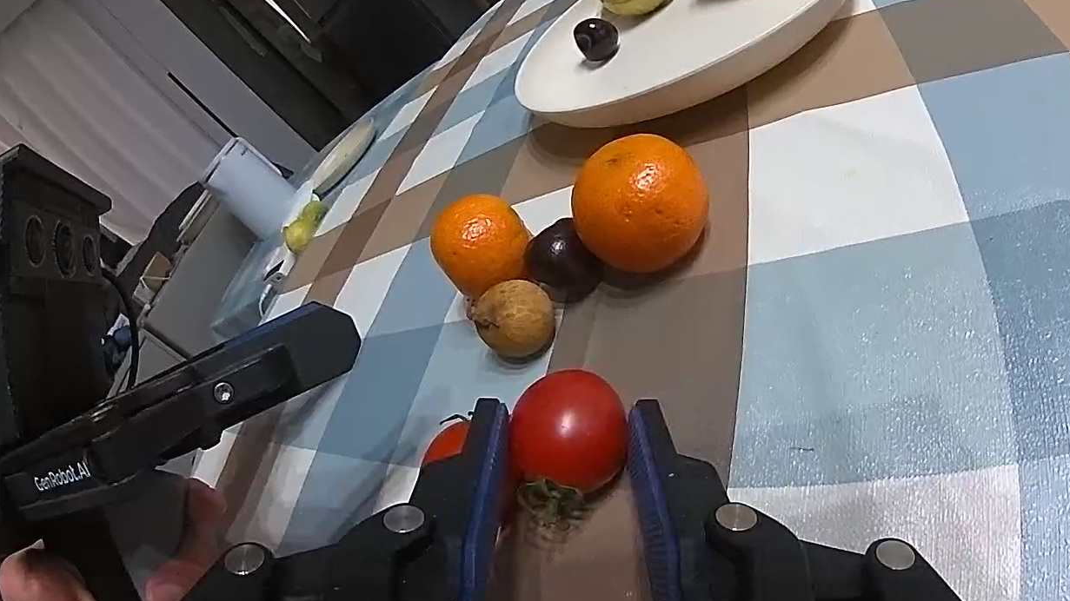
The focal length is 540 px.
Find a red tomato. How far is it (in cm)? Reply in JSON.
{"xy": [569, 428], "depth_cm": 12.0}
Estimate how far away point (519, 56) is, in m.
0.428
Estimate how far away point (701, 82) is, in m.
0.187
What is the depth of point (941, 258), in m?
0.114
